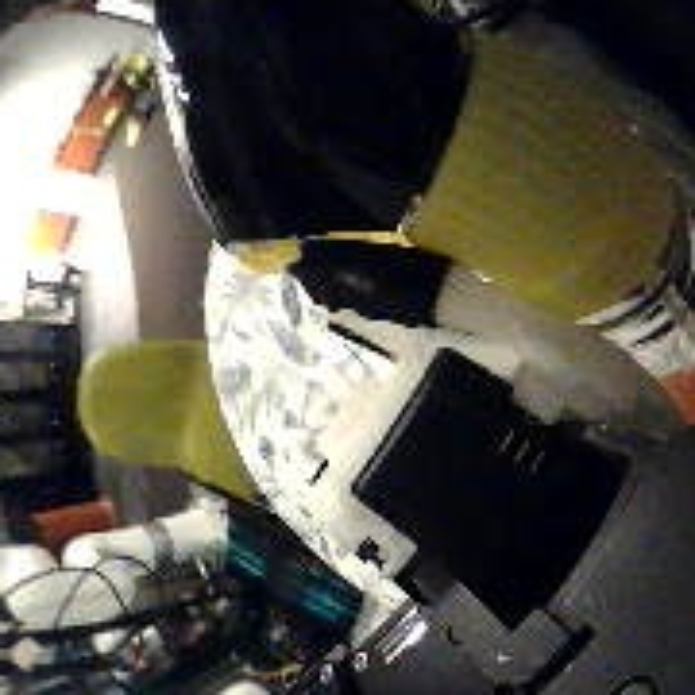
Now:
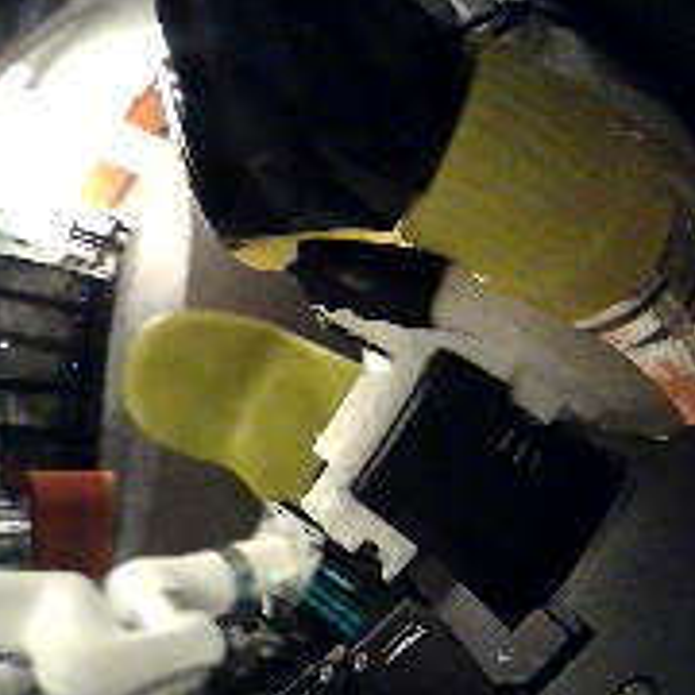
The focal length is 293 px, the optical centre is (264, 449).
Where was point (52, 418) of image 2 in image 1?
[46, 466]
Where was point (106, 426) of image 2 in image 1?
[97, 463]
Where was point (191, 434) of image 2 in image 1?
[142, 447]
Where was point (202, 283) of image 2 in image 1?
[153, 312]
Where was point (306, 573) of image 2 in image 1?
[224, 537]
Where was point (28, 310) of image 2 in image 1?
[4, 367]
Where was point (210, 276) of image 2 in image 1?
[158, 303]
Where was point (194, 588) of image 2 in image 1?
[121, 552]
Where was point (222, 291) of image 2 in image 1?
[170, 316]
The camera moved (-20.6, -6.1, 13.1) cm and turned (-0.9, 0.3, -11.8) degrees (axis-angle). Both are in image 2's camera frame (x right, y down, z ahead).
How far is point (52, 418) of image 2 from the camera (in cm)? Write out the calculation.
In image 1: (46, 466)
Lens distortion: too large to triangulate
Depth ≈ 270.0 cm
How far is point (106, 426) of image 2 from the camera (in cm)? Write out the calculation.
In image 1: (97, 463)
Lens distortion: too large to triangulate
Depth ≈ 304.1 cm
